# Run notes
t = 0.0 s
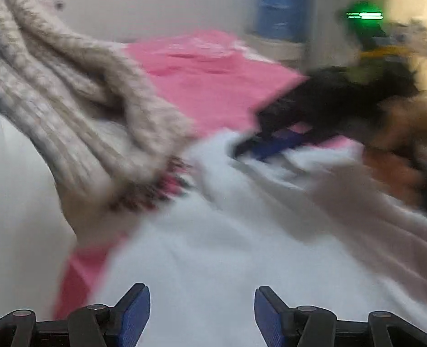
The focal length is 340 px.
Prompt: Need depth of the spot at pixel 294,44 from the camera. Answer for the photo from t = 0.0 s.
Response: Looks like 1.545 metres.

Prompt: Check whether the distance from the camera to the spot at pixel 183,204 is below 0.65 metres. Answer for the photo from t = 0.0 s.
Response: yes

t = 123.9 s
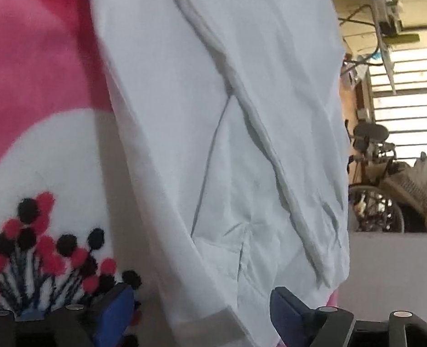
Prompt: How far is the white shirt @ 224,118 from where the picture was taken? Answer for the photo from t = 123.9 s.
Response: It's 0.218 metres away.

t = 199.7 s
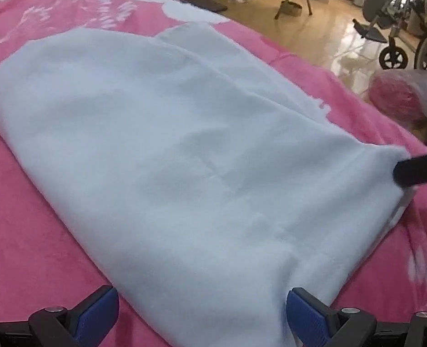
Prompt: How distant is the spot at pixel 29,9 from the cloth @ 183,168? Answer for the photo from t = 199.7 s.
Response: That's roughly 0.371 metres.

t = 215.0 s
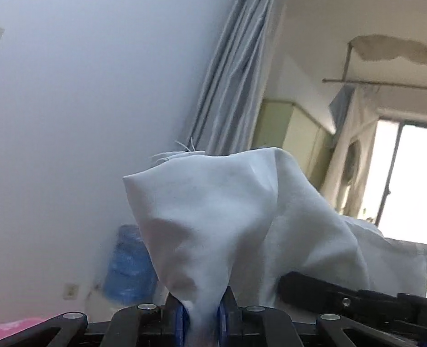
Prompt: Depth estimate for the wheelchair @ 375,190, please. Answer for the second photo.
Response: Approximately 1.571 metres.

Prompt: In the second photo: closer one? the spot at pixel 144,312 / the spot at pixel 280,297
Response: I'd say the spot at pixel 280,297.

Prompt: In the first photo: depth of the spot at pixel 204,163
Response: Estimated at 0.387 metres.

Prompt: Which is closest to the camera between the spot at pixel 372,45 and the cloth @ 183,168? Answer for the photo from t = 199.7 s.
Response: Going with the cloth @ 183,168.

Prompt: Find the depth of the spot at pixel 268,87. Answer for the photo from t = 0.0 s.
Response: The camera is 0.586 metres from the spot at pixel 268,87.

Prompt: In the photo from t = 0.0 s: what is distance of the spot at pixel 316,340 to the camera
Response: I'd estimate 0.075 metres.

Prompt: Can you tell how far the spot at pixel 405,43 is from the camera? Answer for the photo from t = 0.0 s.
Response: The camera is 1.485 metres from the spot at pixel 405,43.

